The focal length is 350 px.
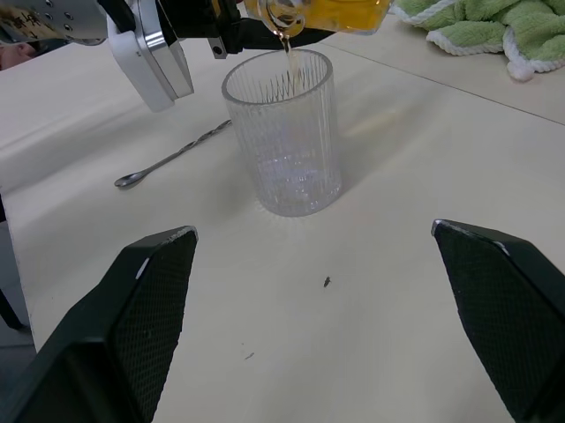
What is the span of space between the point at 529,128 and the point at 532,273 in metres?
0.259

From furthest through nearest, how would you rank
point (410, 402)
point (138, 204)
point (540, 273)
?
point (138, 204), point (410, 402), point (540, 273)

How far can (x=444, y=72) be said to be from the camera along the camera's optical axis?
0.341 metres

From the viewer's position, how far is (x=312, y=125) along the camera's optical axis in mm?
201

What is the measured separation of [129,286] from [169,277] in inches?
0.65

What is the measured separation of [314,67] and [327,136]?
1.77 inches

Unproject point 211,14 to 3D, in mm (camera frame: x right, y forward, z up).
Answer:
(-44, 210, 119)

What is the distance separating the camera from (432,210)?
23.4 cm

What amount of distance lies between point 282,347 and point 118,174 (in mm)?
229

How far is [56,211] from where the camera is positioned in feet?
0.984

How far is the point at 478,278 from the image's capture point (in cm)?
8.1

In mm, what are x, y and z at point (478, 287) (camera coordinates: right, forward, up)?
(46, 81, -19)

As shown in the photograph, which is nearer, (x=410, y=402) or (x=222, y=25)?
(x=410, y=402)

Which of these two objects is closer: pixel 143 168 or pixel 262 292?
pixel 262 292

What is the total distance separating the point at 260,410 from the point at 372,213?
14.1 cm

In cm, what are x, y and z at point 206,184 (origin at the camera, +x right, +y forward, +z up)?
(-6.5, 29.1, 2.0)

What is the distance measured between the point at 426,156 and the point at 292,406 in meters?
0.201

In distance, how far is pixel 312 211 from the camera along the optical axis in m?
0.250

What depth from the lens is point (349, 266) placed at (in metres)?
0.216

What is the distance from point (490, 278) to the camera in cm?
7.6

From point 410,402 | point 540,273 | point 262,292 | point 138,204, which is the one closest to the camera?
point 540,273

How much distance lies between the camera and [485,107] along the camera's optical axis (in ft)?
0.966

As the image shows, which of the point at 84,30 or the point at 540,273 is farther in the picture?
the point at 84,30
